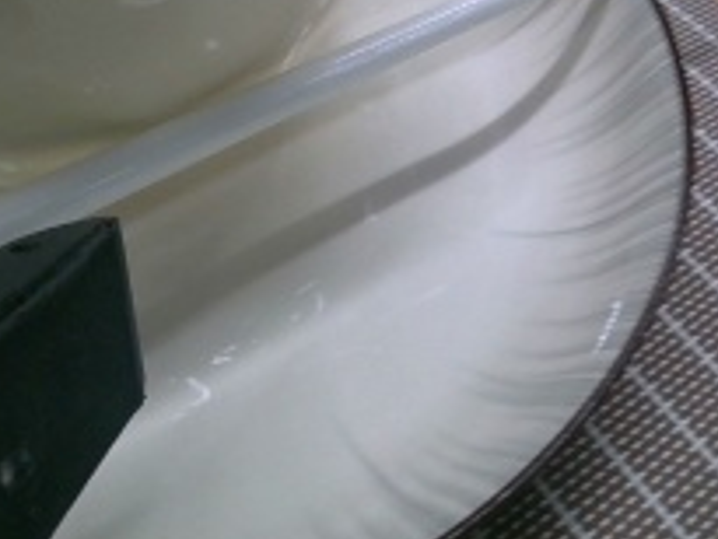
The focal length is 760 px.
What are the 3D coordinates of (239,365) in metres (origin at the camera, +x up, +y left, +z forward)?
(-0.015, 0.018, 0.122)

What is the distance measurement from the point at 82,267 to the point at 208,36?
0.115ft

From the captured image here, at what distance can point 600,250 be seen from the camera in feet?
0.376

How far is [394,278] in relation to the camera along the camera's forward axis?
129 millimetres

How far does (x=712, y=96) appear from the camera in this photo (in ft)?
0.520

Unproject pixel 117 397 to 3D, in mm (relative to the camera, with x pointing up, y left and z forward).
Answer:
(-13, 25, 84)

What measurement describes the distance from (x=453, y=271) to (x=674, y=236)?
0.039 metres

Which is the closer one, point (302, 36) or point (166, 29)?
point (166, 29)

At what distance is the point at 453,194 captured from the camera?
13.8 centimetres

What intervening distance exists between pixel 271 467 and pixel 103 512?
0.075 feet

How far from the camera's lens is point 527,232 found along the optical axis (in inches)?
5.06

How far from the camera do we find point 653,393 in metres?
0.123

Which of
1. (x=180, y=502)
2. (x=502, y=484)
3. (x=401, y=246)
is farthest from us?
(x=401, y=246)

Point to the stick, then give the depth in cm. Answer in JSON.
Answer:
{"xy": [422, 29], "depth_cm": 15.7}

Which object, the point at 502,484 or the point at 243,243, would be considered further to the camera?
the point at 243,243

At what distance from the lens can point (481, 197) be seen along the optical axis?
0.136m

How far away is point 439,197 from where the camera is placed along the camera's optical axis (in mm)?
137

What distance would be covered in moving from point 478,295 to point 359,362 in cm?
2.2
